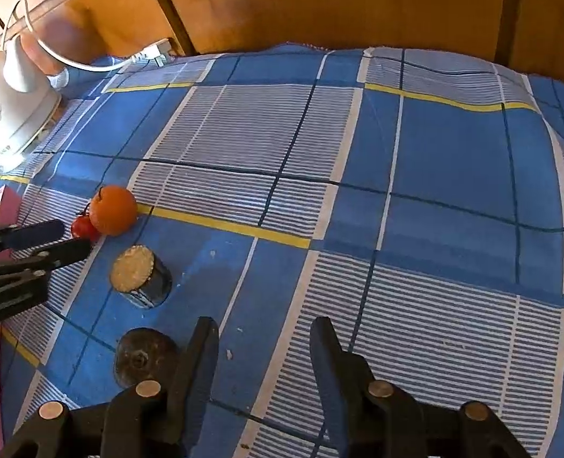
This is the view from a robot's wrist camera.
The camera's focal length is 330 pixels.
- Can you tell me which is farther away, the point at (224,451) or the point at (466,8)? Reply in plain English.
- Between the point at (224,451) and the point at (466,8), the one lying at greater depth is the point at (466,8).
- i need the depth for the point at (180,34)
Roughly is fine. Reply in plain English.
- The range from the camera to the point at (180,34) is 37 cm.
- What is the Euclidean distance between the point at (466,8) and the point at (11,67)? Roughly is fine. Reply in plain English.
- The estimated distance from the point at (11,67) to the point at (466,8) is 53 cm.
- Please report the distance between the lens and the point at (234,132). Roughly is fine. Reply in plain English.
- The point at (234,132) is at a depth of 27 cm.
